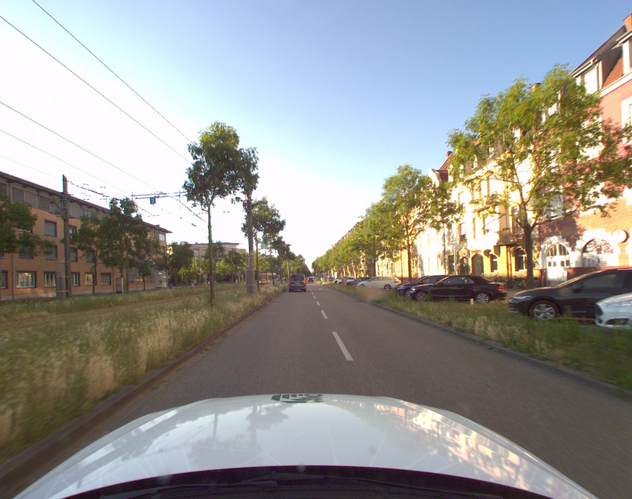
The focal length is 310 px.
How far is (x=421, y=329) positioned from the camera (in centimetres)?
900

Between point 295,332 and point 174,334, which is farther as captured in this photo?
point 295,332

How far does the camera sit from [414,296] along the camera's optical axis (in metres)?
16.4

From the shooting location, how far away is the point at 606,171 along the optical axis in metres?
10.0

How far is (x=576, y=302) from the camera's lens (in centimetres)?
871

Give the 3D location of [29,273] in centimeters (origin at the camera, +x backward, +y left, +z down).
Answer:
(-3569, 3517, 284)

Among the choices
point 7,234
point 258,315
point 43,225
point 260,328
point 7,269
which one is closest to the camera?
point 260,328

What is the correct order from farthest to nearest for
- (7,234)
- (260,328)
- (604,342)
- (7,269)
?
1. (7,269)
2. (7,234)
3. (260,328)
4. (604,342)

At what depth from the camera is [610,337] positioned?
18.8 ft

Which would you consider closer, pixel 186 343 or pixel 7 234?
pixel 186 343

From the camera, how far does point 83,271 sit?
44496 mm

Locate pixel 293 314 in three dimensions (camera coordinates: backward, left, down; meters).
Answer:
(-12.61, 0.96, 2.65)

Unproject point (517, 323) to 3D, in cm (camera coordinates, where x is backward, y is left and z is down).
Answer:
(-695, -426, 157)

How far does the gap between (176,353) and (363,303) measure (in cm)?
1405

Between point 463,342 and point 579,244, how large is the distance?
1884cm

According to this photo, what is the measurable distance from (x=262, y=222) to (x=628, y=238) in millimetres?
21957

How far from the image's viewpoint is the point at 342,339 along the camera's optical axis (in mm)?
7497

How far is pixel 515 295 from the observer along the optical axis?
9.92m

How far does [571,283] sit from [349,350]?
672 centimetres

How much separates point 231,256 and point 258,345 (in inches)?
2298

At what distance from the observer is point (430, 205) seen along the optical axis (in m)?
23.6

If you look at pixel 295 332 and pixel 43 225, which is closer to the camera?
pixel 295 332

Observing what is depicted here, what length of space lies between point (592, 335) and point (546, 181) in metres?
6.83
